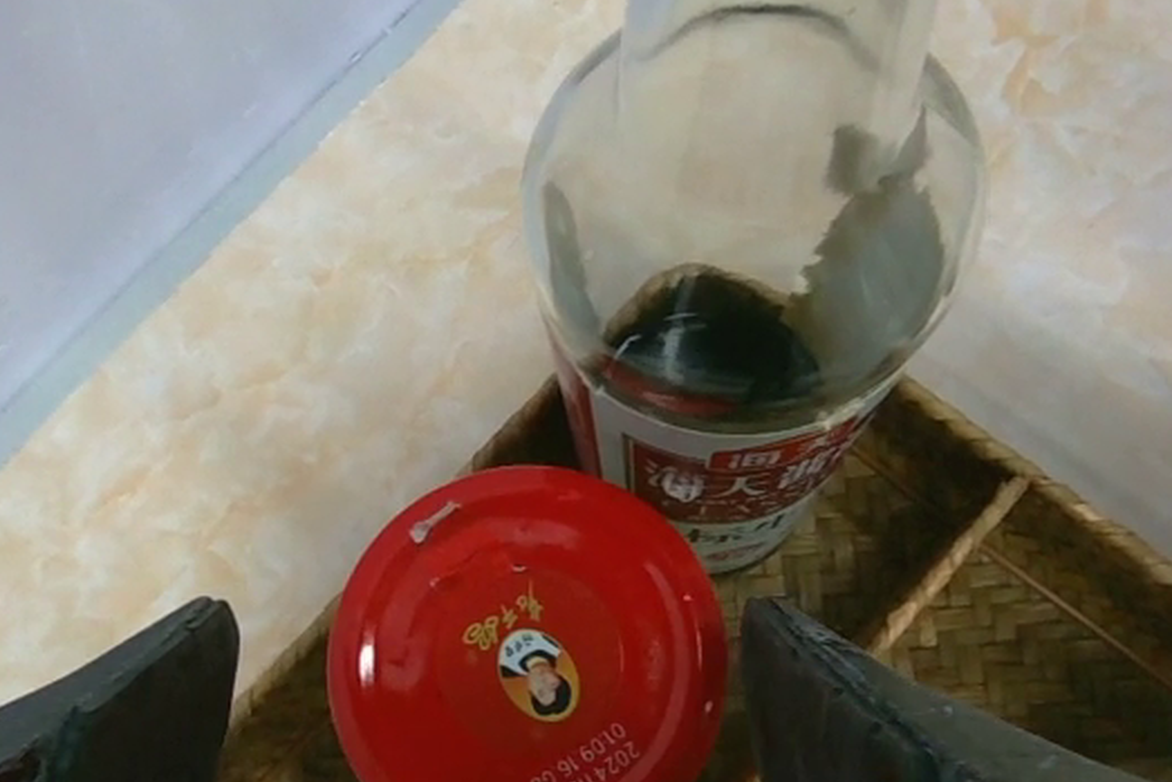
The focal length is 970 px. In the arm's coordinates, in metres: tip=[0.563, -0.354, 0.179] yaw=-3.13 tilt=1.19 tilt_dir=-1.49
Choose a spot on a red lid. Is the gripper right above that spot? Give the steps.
Red lid: at (529, 630)
Spot straight below the gripper: (492, 636)
Offset right in the image ≈ 0.006 m
Offset up in the image ≈ 0.001 m
Image right, in the arm's axes = (cos(yaw), sin(yaw)) = (cos(-3.13), sin(-3.13)) = (-1.000, -0.012)
Image up, in the arm's axes = (-sin(yaw), cos(yaw)) = (0.012, -1.000)
Move = offset right * image right + offset up * image up = 0.006 * (-1.000, -0.012) + 0.001 * (0.012, -1.000) = (-0.006, -0.001) m
Goal = tip + move = (0.563, -0.354) + (-0.006, -0.001) = (0.557, -0.355) m
Distance to move = sqrt((-0.006)^2 + (-0.001)^2) = 0.006 m
Lined up (within 0.02 m)? 0.006 < 0.02, so yes
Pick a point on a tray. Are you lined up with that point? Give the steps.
Tray: at (953, 559)
Spot straight below the gripper: (492, 636)
Offset right in the image ≈ 0.094 m
Offset up in the image ≈ 0.030 m
Image right, in the arm's axes = (cos(yaw), sin(yaw)) = (cos(-3.13), sin(-3.13)) = (-1.000, -0.012)
Image up, in the arm's axes = (-sin(yaw), cos(yaw)) = (0.012, -1.000)
Move = offset right * image right + offset up * image up = 0.094 * (-1.000, -0.012) + 0.030 * (0.012, -1.000) = (-0.094, -0.031) m
Goal = tip + move = (0.563, -0.354) + (-0.094, -0.031) = (0.469, -0.385) m
Distance to move = sqrt((-0.094)^2 + (-0.031)^2) = 0.099 m
Lined up (within 0.02 m)? 0.099 >= 0.02, so no
